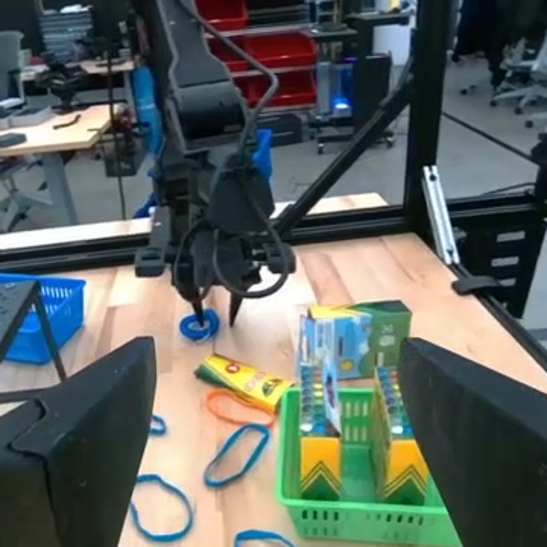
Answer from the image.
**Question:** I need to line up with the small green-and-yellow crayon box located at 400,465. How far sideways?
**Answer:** 98 mm to the right

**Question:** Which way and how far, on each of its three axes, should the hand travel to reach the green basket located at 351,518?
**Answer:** 68 mm to the right, 214 mm down, 162 mm forward

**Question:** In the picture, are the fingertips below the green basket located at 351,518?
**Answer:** no

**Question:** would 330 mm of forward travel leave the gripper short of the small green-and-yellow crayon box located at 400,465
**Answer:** no

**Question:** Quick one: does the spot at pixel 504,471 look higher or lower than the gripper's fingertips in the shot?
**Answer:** lower

